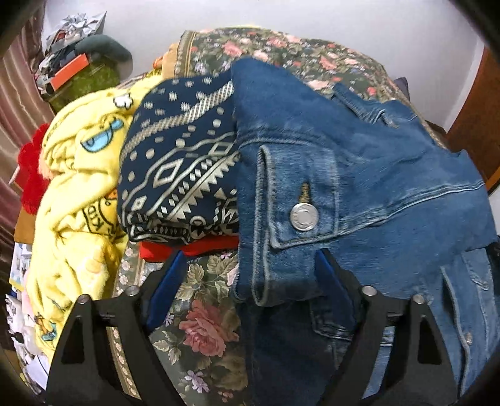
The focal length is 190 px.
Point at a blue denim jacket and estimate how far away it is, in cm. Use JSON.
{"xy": [359, 175], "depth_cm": 12.9}
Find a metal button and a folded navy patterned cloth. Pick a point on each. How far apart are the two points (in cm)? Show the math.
Metal button: at (304, 216), depth ≈ 10.9 cm
Folded navy patterned cloth: at (181, 169), depth ≈ 12.5 cm
Difference across the image ≈ 8.5 cm
Depth difference = 12.5 - 10.9 = 1.6 cm
Distance = sqrt(difference across the image^2 + depth difference^2) = sqrt(8.5^2 + 1.6^2) = 8.6 cm
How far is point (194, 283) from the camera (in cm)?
17.4
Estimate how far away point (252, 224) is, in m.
0.118
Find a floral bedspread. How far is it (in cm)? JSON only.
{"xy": [200, 315], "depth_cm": 15.1}
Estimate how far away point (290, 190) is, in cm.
11.2
